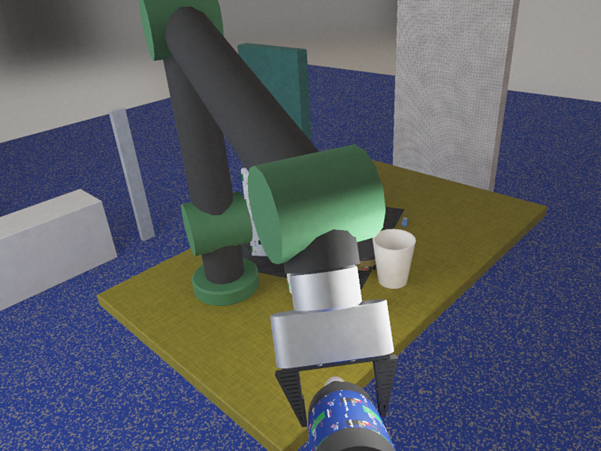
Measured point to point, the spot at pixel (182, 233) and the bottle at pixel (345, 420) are 101.6 inches apart.
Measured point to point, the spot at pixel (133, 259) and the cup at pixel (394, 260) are 79.9 inches apart.
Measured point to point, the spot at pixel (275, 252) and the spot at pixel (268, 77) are 86.6 inches apart.
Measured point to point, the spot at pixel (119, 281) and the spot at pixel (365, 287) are 71.7 inches apart.
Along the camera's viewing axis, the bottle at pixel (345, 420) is 16.8 inches out.
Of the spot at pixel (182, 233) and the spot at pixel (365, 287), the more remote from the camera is the spot at pixel (182, 233).
